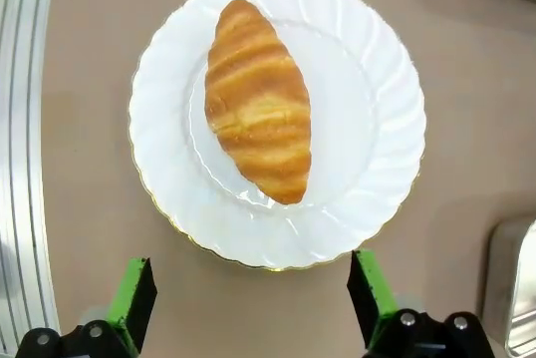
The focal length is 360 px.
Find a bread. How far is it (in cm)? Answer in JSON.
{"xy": [258, 113], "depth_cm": 22.1}
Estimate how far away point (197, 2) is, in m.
0.255
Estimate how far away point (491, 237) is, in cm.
26.1
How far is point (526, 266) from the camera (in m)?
0.257
